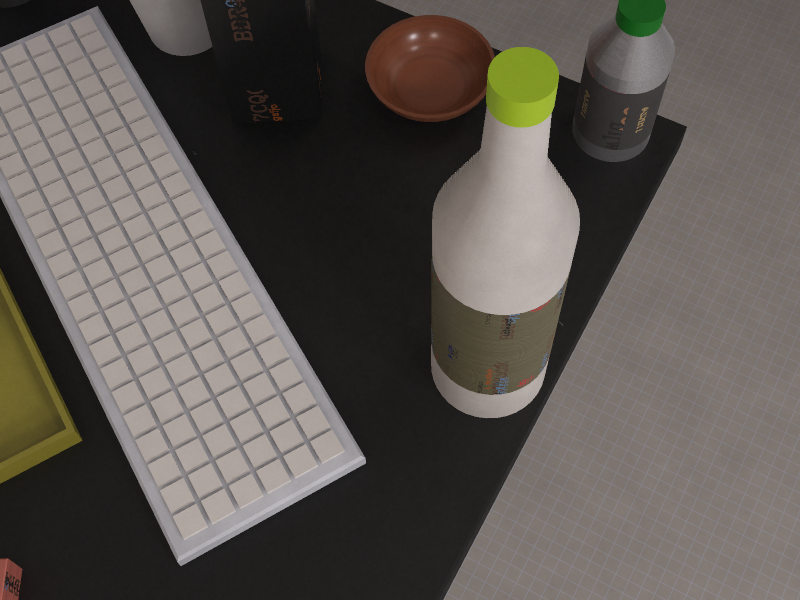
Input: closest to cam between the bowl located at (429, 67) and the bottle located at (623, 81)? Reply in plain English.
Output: Looks like the bottle.
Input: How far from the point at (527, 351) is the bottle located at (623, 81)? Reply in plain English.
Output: Best guess: 21.0 cm.
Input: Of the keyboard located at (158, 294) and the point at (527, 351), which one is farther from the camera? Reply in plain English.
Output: The keyboard located at (158, 294).
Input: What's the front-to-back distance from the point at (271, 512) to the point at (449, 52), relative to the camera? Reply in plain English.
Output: The gap is 16.4 cm.
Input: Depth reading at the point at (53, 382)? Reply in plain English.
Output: About 72.2 cm.
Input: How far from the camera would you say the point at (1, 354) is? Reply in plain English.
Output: I'd estimate 73.8 cm.
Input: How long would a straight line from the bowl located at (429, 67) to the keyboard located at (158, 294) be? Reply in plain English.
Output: Just about 27.3 cm.
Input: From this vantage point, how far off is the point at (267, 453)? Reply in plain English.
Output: Somewhere near 68.7 cm.
